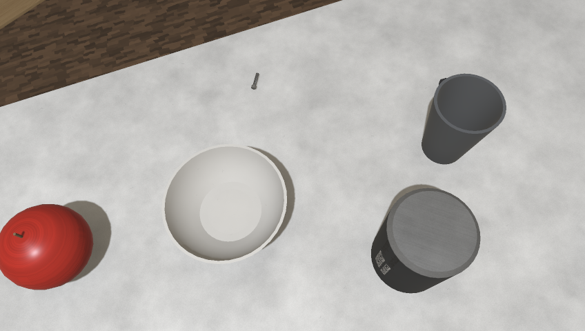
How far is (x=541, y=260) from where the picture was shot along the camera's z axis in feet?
1.391

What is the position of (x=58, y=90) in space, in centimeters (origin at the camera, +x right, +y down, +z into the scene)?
(-30.3, -9.7, 53.7)

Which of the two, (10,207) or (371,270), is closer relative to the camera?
(371,270)

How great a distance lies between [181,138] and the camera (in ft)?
1.642

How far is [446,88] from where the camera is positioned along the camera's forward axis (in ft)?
1.370

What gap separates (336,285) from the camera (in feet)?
1.389

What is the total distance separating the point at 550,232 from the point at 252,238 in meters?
0.312

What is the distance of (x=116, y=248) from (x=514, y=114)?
18.93 inches

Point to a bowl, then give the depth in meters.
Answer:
(224, 203), 0.460 meters

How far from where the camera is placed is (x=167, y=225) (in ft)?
1.365

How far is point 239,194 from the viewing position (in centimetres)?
46.4

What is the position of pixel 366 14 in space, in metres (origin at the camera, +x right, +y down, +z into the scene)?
(0.101, -0.205, 0.563)

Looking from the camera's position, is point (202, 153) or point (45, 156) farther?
point (45, 156)

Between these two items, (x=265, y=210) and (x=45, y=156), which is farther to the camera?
(x=45, y=156)

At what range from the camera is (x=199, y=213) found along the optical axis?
45.7 centimetres

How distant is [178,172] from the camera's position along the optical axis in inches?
17.31

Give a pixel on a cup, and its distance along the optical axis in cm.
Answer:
(464, 112), 44.9 cm

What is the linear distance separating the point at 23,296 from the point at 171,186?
7.58 inches

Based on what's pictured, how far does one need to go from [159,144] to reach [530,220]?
0.426 meters

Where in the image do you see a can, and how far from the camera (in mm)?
[425,241], 328 mm
